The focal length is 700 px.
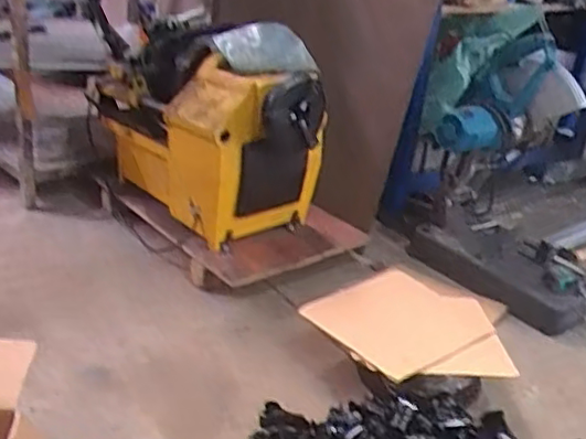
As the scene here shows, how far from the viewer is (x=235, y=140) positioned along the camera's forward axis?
1.505 m

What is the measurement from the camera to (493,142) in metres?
1.694

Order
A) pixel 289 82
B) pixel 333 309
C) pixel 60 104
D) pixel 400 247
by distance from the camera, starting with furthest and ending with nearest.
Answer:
pixel 60 104
pixel 400 247
pixel 289 82
pixel 333 309

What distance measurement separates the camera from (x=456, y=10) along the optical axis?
1754mm

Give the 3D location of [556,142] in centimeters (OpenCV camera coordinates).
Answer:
(93.5, -27.2, 248.0)

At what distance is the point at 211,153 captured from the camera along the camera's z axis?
144.2 centimetres

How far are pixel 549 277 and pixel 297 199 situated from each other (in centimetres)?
60.1

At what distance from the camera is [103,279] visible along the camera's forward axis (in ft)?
5.113

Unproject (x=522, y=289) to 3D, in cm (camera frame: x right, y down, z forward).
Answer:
(52.8, 16.1, 161.1)

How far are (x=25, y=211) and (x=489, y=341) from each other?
3.860 ft

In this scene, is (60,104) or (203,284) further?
(60,104)

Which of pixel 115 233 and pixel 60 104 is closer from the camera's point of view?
pixel 115 233

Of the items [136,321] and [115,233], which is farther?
[115,233]

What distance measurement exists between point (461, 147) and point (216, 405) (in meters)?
0.873

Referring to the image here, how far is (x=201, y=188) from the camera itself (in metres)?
1.518

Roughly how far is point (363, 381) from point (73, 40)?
4.291 feet

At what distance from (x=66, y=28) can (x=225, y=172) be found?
0.943 meters

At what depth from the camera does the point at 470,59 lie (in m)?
1.954

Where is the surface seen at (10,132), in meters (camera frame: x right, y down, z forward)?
(-0.846, -0.259, 2.075)

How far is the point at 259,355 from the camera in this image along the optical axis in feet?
4.541

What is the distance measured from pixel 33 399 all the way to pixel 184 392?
258mm

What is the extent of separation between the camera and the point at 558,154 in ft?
8.002

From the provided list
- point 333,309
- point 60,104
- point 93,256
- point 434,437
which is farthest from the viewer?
point 60,104
